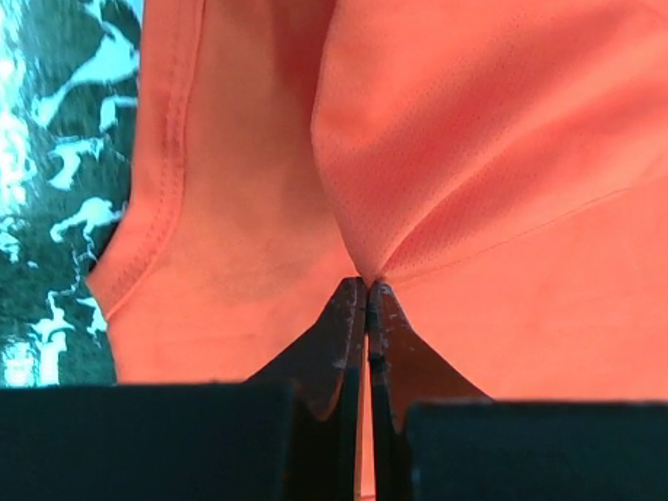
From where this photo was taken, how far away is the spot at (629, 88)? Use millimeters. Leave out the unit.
197

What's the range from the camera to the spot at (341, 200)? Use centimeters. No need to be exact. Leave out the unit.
16

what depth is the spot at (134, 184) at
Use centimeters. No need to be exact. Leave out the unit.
18

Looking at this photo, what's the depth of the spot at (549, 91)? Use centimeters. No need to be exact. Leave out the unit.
18

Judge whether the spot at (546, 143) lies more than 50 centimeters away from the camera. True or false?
False

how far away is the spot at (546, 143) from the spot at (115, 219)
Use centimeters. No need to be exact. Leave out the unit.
14

